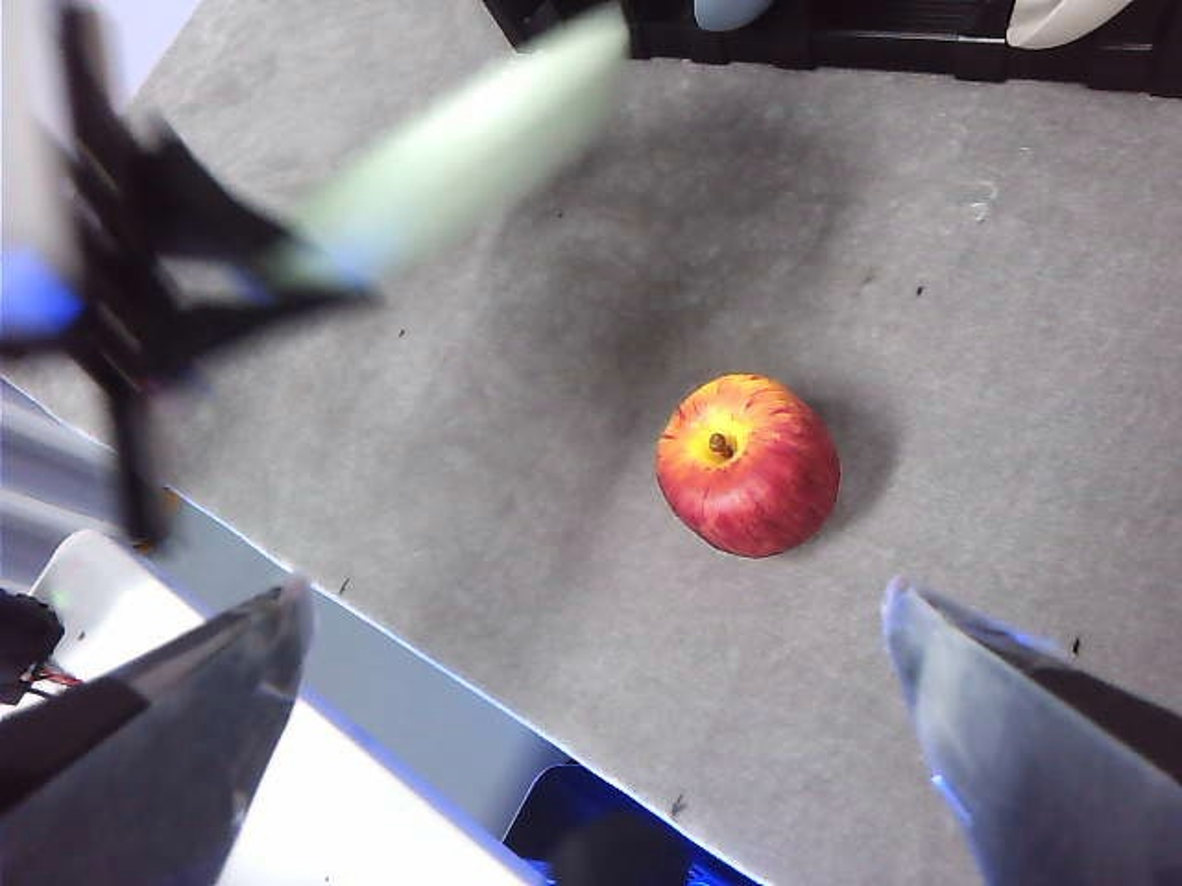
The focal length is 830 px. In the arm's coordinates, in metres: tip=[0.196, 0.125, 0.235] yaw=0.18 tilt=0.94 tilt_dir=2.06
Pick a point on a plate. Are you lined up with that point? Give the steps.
Plate: pixel (460, 146)
Where the gripper would land, going straight down: (827, 779)
Gap right in the picture ≈ -0.069 m
Gap up in the picture ≈ 0.174 m
Picture right, in the arm's axes = (cos(yaw), sin(yaw)) = (cos(0.18), sin(0.18)) = (0.984, 0.179)
Picture up, in the arm's axes = (-sin(yaw), cos(yaw)) = (-0.179, 0.984)
Move = gap right × picture right + gap up × picture up = -0.069 × (0.984, 0.179) + 0.174 × (-0.179, 0.984) = (-0.099, 0.159) m
Goal = tip + move = (0.196, 0.125) + (-0.099, 0.159) = (0.097, 0.284) m
Distance to move = √((-0.099)² + 0.159²) = 0.187 m
Lined up (within 0.02 m)? 0.187 ≥ 0.02, so no
